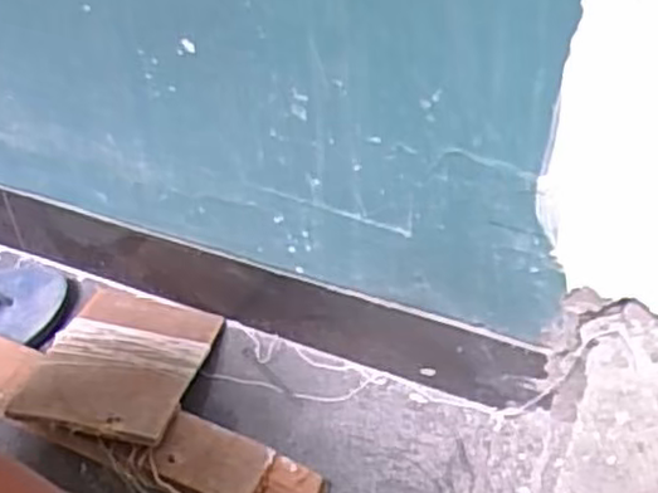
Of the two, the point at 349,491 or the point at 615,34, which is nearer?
the point at 615,34

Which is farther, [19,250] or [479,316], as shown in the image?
[19,250]

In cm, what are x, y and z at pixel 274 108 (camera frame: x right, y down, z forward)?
(-3.7, -9.5, 58.5)

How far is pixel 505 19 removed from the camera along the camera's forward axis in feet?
1.529

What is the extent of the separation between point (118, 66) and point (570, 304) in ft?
1.214

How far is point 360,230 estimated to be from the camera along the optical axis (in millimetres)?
622

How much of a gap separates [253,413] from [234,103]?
0.260 m

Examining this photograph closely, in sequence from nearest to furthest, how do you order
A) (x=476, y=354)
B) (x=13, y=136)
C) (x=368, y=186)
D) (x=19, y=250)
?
(x=368, y=186) → (x=476, y=354) → (x=13, y=136) → (x=19, y=250)

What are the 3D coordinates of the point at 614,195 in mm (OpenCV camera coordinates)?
(168, -30, 502)

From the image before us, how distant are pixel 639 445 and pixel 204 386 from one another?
0.367 meters

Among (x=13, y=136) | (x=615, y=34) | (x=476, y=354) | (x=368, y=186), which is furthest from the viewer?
(x=13, y=136)

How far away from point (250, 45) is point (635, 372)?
1.072 ft

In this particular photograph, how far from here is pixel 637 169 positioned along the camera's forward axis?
484 mm

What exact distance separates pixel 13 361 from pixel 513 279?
1.350ft

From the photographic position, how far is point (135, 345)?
2.359ft

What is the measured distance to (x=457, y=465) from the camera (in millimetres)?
654

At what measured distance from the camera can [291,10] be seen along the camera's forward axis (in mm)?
529

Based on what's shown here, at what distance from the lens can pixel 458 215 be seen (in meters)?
0.566

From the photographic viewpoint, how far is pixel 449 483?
64.3cm

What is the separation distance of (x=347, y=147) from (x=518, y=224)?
125 millimetres

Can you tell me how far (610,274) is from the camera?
544mm

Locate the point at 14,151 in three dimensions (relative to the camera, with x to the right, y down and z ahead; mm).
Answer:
(-279, -84, 754)
